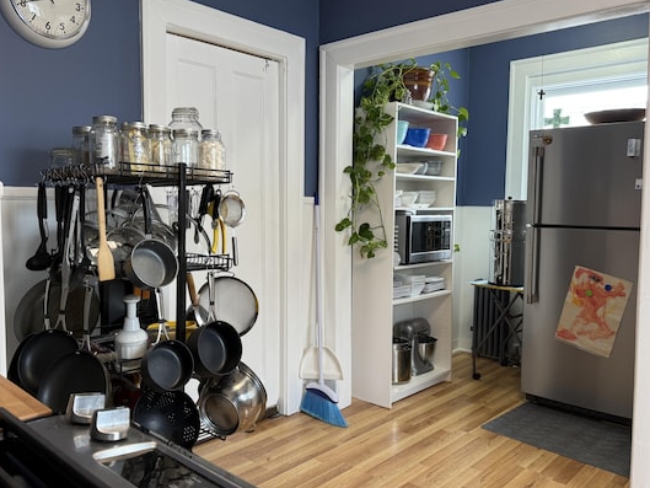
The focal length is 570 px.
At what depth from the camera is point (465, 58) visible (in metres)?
4.96

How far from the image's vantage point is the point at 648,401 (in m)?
2.34

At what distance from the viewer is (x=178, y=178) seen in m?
1.80

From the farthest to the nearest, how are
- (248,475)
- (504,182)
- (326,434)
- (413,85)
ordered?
(504,182), (413,85), (326,434), (248,475)

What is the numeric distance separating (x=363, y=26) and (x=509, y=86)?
201 cm

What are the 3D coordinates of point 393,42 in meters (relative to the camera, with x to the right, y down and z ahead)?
(0.37, -1.09, 3.09)

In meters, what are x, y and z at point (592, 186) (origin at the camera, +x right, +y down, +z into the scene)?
(1.58, -0.34, 3.43)

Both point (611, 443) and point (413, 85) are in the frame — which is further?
point (413, 85)

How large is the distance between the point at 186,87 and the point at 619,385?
2.98 metres

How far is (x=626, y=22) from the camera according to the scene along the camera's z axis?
4.16 metres

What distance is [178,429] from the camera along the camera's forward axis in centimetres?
172

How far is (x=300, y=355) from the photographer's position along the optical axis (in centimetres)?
348

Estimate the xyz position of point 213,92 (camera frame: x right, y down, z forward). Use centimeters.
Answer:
(-58, -79, 293)

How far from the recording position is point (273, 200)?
3273 mm

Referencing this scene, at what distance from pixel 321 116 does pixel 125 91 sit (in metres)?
1.29

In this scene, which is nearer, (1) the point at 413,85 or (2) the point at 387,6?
(2) the point at 387,6

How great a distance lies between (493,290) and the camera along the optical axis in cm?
449

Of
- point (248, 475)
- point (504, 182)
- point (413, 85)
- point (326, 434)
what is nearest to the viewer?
point (248, 475)

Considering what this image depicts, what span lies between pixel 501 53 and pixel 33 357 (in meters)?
4.32

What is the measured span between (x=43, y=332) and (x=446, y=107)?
3218mm

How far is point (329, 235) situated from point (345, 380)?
92 centimetres

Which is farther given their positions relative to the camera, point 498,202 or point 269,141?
point 498,202

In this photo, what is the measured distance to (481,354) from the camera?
4.88 m
